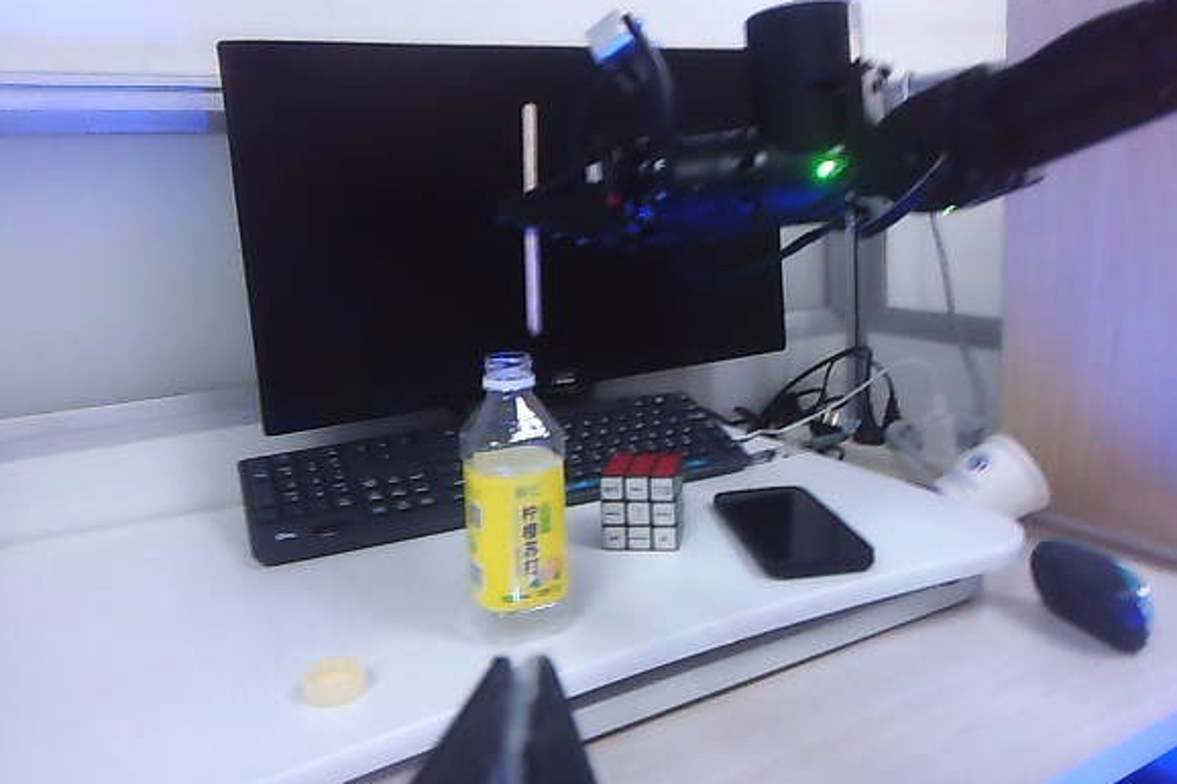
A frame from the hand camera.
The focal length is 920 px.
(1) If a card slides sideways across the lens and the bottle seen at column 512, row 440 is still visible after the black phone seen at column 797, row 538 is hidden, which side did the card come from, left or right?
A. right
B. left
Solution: A.
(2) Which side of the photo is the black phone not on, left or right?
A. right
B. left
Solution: B.
